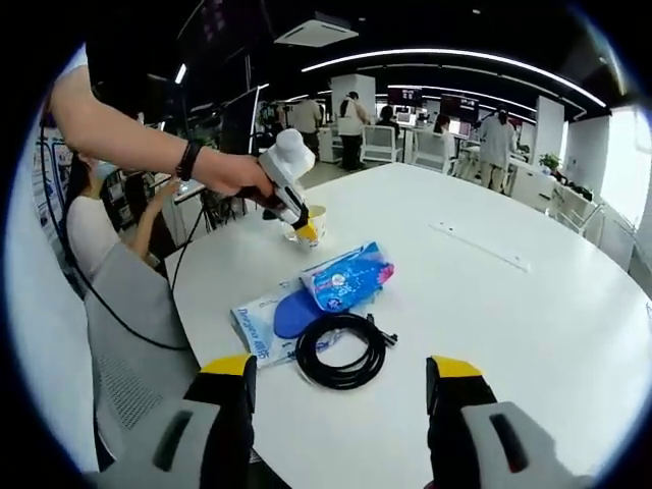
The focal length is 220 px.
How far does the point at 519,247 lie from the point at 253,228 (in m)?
0.740

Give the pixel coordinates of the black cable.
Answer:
[341, 351]

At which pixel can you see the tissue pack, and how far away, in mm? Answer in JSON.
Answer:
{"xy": [348, 275], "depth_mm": 334}

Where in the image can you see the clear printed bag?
[260, 329]

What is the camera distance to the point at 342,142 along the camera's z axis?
2.999 m

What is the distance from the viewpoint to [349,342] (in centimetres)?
27.6

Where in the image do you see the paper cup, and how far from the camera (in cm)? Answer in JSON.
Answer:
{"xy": [318, 225], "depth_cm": 41.1}

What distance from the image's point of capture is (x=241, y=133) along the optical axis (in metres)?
0.541

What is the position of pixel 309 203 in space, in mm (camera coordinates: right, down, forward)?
(-83, -167, 660)

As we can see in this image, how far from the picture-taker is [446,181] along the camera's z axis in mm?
843

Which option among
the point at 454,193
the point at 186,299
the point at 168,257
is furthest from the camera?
the point at 454,193

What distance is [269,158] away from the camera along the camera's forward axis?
279mm

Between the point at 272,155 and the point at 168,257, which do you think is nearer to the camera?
the point at 272,155

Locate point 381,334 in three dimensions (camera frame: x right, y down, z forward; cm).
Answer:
(6.1, 10.3, 26.7)

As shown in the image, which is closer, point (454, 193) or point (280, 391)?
point (280, 391)

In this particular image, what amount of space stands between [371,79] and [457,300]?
17.540ft

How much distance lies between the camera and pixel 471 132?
92.73 inches

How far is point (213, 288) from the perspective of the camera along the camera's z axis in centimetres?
36.9

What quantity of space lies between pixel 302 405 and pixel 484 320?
11.85 inches

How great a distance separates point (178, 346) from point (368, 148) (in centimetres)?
299.0

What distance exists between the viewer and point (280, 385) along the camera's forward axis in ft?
0.745

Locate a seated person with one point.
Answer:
[97,239]
